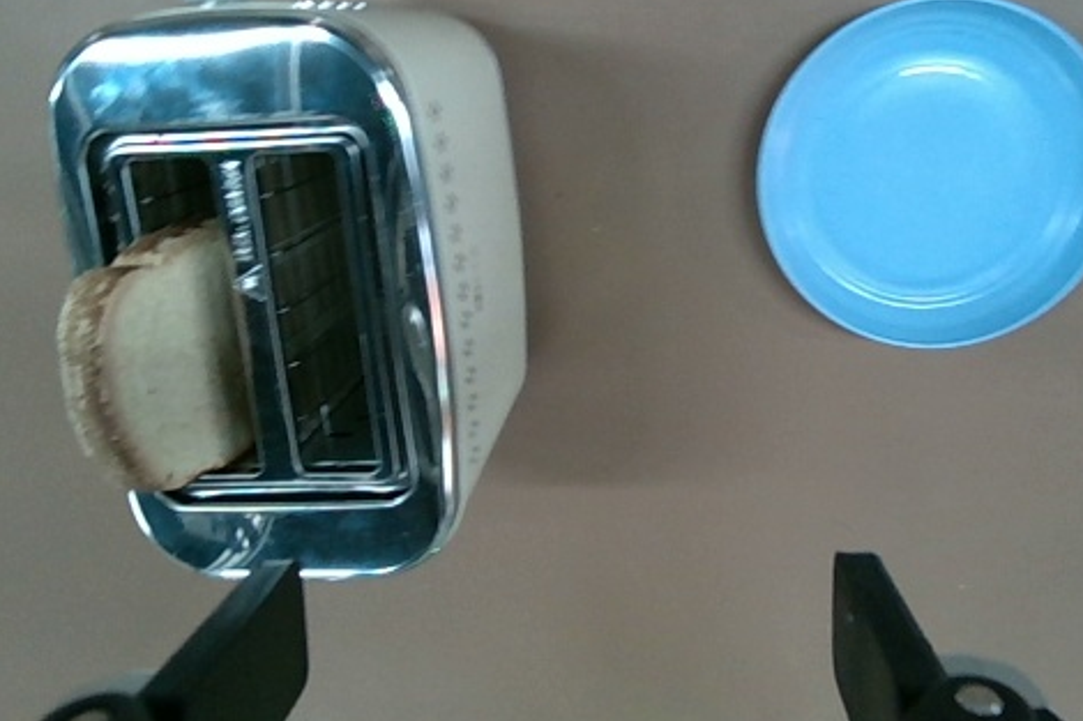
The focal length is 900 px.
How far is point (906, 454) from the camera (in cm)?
55.6
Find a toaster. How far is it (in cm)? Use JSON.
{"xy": [335, 130], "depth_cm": 34.0}
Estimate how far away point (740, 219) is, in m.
0.53
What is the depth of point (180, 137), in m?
0.35
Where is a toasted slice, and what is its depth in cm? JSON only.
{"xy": [146, 332], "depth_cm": 33.9}
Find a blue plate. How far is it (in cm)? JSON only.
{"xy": [943, 153], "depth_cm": 50.3}
